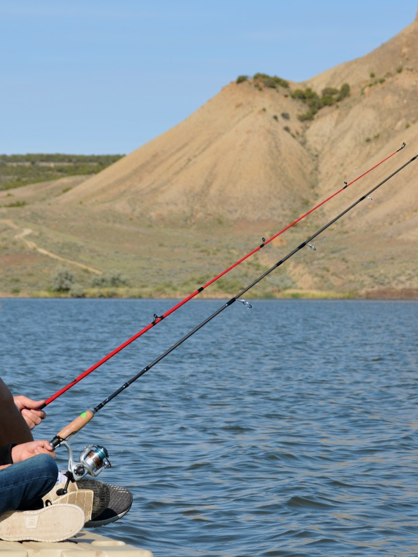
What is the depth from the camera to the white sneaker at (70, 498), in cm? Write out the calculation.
Edges: (43, 497), (91, 518)
True size across the line of sight ~ 21.7 cm
Size in pixels = sqrt((91 - 43)**2 + (518 - 497)**2) = 52 px
Focal length ~ 1060 px
Depth = focal length * true size / size in pixels = 1060 * 21.7 / 52 = 442.3 cm
